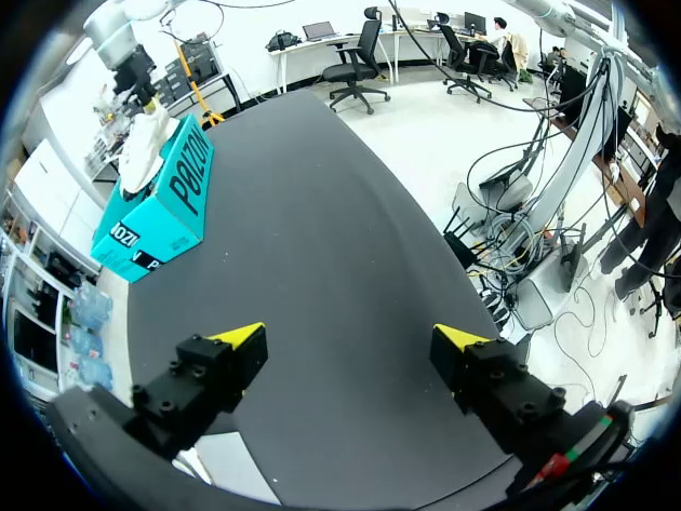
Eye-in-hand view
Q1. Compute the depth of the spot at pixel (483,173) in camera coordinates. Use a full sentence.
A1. Seen from the camera, the spot at pixel (483,173) lies at a depth of 93.5 centimetres.

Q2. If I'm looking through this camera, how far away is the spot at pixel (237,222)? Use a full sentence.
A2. The distance between the lens and the spot at pixel (237,222) is 42.2 centimetres.

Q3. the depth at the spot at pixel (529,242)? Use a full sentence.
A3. The z-distance from the camera to the spot at pixel (529,242) is 75.5 centimetres.

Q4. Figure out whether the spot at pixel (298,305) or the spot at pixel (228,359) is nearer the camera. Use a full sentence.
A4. In this photo, of the spot at pixel (228,359) and the spot at pixel (298,305), the one closer to the camera is the spot at pixel (228,359).

